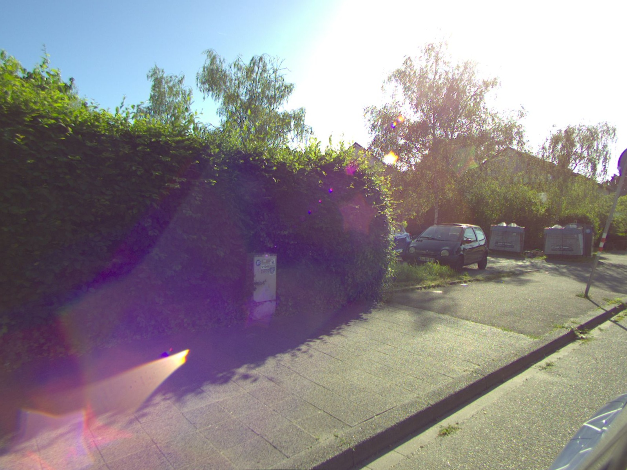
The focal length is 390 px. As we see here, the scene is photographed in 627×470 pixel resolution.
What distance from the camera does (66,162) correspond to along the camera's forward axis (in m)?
3.82

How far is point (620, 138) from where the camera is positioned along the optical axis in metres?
23.2

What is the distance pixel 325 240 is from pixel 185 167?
2.56 m

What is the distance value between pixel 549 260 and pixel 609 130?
38.0ft

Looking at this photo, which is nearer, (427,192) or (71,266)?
(71,266)

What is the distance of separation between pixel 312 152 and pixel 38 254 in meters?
4.38

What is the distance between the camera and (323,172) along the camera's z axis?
675cm

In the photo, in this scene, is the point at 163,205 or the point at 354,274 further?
the point at 354,274

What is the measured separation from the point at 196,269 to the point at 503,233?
19294mm

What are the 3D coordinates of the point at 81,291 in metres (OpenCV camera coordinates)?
(-2.65, 0.62, 4.24)

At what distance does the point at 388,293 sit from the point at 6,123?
20.9 ft

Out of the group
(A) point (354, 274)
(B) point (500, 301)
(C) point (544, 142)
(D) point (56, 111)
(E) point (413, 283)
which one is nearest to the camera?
(D) point (56, 111)

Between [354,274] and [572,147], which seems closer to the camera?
[354,274]

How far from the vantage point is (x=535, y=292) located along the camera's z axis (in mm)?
8821

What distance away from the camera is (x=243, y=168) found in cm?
548

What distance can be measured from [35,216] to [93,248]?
3.76 ft

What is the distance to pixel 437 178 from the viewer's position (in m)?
26.5

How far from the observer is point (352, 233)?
6823mm

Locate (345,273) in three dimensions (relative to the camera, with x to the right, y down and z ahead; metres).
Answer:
(0.55, 0.64, 6.86)

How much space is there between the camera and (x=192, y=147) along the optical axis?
4.98m

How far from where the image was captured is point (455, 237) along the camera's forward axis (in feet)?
40.2

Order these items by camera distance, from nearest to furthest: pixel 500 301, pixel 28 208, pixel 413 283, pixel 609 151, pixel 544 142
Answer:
pixel 28 208
pixel 500 301
pixel 413 283
pixel 609 151
pixel 544 142

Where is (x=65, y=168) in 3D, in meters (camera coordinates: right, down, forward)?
(-2.58, -0.66, 3.84)
